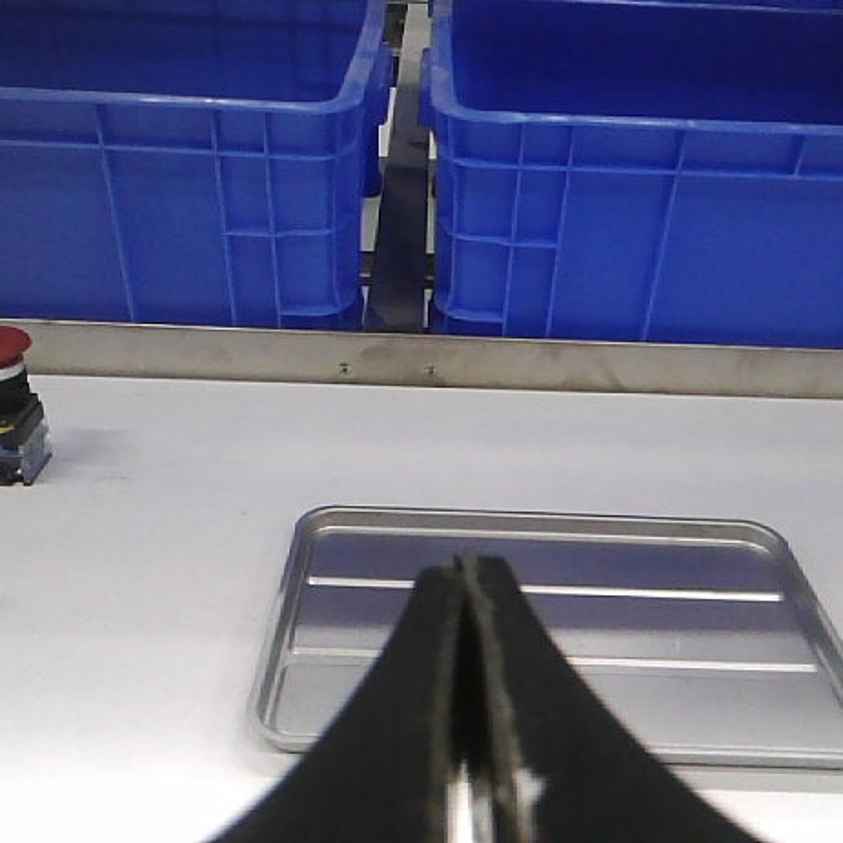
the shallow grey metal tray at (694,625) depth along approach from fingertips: 0.232 metres
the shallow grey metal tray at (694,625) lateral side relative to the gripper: Right
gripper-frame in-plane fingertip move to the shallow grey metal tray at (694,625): Right by 0.102 metres, down by 0.164 metres
